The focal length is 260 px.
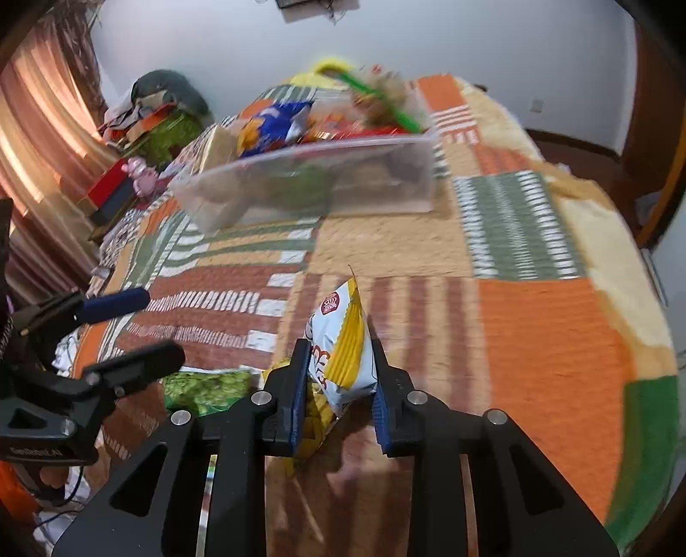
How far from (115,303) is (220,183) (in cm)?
12.4

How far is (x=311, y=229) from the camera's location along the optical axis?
7.72 inches

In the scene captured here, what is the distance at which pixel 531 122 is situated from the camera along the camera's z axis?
1.055 m

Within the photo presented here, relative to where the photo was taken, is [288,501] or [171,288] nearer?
[288,501]

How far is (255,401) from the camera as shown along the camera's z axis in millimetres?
73

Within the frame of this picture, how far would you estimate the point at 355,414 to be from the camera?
0.347 feet

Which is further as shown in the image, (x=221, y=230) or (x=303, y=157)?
(x=221, y=230)

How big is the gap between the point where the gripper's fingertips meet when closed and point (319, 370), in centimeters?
3.9

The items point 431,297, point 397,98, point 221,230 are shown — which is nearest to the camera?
point 431,297

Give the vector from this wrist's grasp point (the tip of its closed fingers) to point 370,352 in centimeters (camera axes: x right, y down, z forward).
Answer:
(1.2, -1.2, -3.7)

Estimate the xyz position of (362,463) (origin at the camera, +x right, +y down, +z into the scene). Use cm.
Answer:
(1.1, 7.3, 9.0)

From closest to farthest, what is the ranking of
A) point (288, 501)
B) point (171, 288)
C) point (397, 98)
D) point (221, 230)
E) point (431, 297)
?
1. point (288, 501)
2. point (431, 297)
3. point (397, 98)
4. point (171, 288)
5. point (221, 230)

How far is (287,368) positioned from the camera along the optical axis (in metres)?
0.091

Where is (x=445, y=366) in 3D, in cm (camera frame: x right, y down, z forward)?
(5.0, 3.7, 11.0)

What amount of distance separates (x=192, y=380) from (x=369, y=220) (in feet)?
0.508

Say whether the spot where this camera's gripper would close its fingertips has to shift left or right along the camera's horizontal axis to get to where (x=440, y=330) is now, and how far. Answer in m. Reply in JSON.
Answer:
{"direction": "right", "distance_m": 0.051}

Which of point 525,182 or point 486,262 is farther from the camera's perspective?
point 525,182

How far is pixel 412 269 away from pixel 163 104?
6.038 feet

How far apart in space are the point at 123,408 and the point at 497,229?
0.291 metres

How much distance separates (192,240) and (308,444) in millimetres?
236

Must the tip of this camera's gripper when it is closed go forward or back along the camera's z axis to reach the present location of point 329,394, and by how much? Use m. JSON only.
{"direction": "back", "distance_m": 0.040}

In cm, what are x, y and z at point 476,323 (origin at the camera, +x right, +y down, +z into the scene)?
(7.2, 1.9, 12.1)

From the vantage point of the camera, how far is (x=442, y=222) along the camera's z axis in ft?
0.565

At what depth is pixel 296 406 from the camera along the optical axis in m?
0.075

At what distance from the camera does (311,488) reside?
0.086 metres

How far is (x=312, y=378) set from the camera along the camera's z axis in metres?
0.095

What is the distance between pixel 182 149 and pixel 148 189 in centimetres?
30.5
